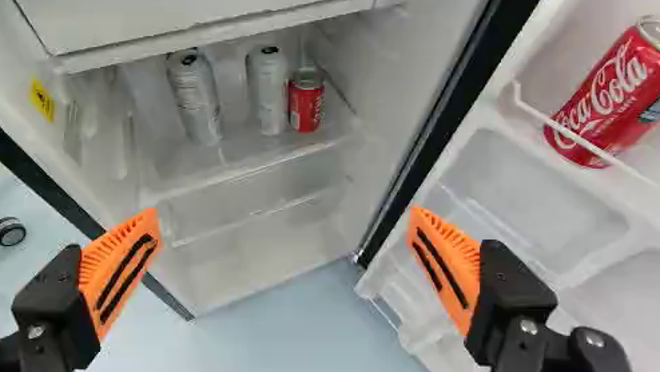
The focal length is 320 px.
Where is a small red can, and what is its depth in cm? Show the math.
Pixel: (305, 101)
Opposite edges: (305, 66), (305, 131)
Span in the image = 131 - 66 = 65 px
Actual span ≈ 10.8 cm
Distance from the camera = focal length · actual span / span in the image = 320 · 10.8 / 65 = 53.2 cm
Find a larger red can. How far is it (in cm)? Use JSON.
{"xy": [631, 93], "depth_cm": 19.8}
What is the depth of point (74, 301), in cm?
11.0
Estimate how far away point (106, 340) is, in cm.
68.1
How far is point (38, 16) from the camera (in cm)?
24.6
